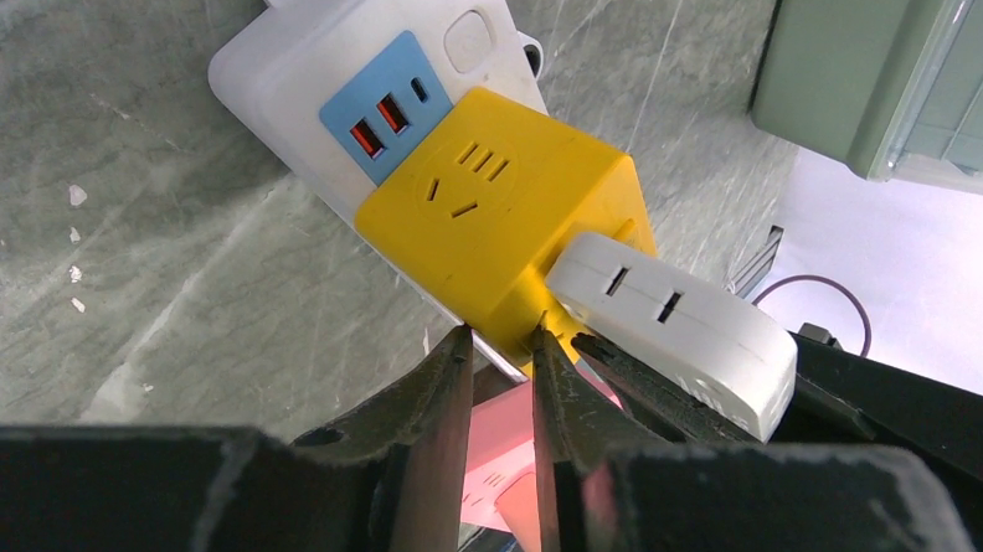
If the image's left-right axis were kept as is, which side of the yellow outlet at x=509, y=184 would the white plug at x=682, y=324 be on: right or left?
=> Right
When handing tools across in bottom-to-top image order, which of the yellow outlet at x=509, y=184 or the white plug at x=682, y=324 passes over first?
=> The white plug
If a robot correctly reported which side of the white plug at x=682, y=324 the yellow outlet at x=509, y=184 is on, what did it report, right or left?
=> Left
